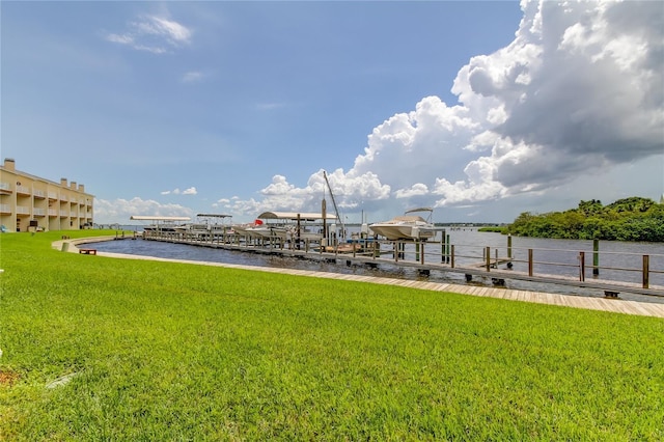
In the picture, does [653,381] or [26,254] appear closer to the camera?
[653,381]

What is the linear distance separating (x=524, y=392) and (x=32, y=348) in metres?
4.77

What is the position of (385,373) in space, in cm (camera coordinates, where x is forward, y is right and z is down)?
(305, 49, 141)

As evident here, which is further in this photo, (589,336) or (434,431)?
(589,336)

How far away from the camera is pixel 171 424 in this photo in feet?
7.56

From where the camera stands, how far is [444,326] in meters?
4.58

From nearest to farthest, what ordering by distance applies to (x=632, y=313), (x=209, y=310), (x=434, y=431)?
(x=434, y=431) < (x=209, y=310) < (x=632, y=313)

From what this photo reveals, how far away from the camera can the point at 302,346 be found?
3682 millimetres

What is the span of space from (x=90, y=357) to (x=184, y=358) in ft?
3.04

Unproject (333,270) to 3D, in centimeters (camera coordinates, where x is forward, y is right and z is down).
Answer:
(1673, 8, 250)

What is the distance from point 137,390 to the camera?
2.71 m

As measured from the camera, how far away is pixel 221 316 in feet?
15.6

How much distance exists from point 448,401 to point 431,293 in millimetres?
5051

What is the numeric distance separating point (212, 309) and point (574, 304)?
284 inches

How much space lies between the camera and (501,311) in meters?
5.61

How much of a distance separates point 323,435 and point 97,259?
12.6 m

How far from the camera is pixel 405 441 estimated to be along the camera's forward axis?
2127mm

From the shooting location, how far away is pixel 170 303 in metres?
5.51

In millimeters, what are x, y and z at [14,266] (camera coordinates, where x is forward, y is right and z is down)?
(8695, -8382, 1190)

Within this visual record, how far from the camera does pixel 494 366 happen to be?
3223mm

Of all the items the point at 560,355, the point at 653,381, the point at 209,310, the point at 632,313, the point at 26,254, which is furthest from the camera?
the point at 26,254

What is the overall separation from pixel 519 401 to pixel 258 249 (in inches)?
904

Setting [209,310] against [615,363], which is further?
[209,310]
